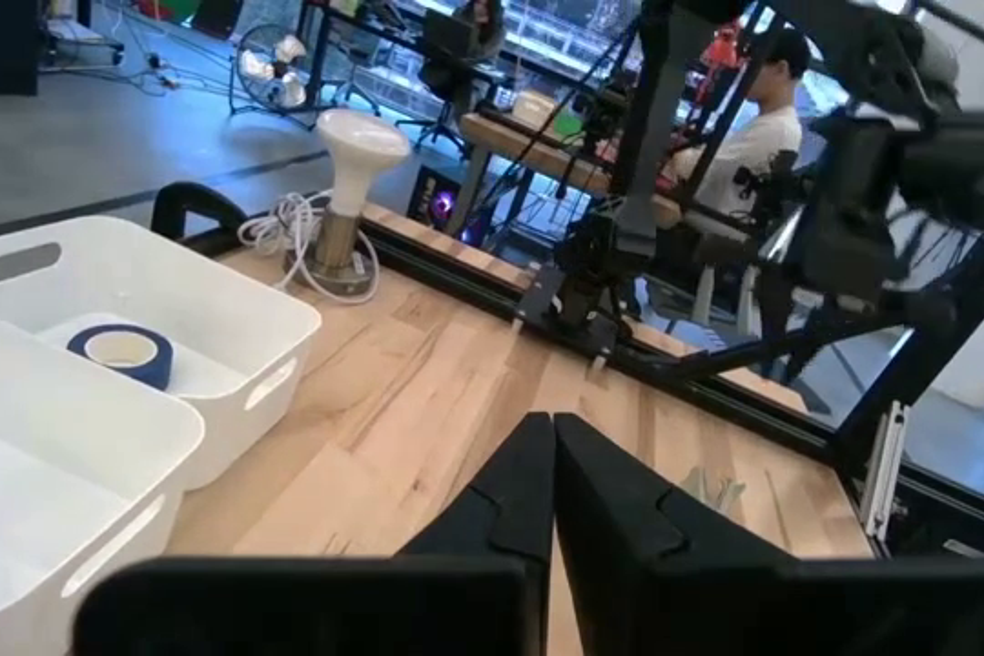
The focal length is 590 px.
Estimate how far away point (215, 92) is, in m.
3.90
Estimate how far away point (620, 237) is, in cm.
63.3
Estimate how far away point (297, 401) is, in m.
0.46
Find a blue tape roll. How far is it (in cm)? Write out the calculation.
Location: (121, 347)
Edge pixels: (83, 330), (171, 367)
Size in the image = sqrt((171 - 83)**2 + (367 - 330)**2) = 95 px
Physical size ~ 6.3 cm
Distance from the camera = focal length * physical size / size in the image = 590 * 6.3 / 95 = 39.1 cm
